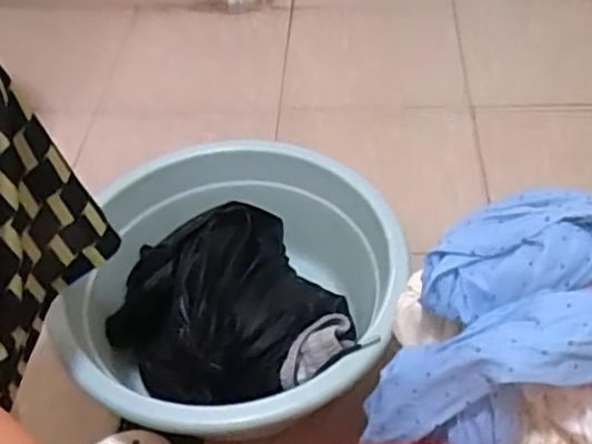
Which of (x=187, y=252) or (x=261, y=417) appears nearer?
(x=261, y=417)

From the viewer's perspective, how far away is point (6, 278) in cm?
54.4

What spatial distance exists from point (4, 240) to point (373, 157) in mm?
741

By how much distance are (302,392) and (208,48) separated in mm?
827

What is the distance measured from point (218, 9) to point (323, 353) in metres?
0.965

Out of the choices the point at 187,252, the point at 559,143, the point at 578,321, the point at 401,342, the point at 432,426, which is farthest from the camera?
the point at 559,143

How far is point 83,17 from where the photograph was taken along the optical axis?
1375 mm

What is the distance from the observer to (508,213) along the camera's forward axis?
635mm

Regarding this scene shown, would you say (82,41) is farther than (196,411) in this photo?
Yes

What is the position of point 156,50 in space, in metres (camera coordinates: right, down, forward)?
(-0.254, -0.311, 1.262)

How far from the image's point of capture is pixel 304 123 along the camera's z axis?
123.7cm

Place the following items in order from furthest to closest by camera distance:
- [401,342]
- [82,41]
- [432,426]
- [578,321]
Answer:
[82,41]
[401,342]
[432,426]
[578,321]

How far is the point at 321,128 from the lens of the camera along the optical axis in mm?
1227

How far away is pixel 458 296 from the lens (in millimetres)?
610

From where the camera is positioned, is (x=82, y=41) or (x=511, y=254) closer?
(x=511, y=254)

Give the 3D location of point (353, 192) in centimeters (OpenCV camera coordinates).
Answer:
(6.9, -3.5, 84.1)

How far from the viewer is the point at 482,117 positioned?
3.874ft

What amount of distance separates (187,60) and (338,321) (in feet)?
2.393

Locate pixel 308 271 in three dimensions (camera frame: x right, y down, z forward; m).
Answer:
(0.016, 0.066, 0.928)

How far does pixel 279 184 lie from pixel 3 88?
434 millimetres

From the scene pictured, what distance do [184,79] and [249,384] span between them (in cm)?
70.0

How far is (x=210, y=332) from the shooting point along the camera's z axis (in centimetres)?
71.9

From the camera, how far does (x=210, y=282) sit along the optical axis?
0.744 meters
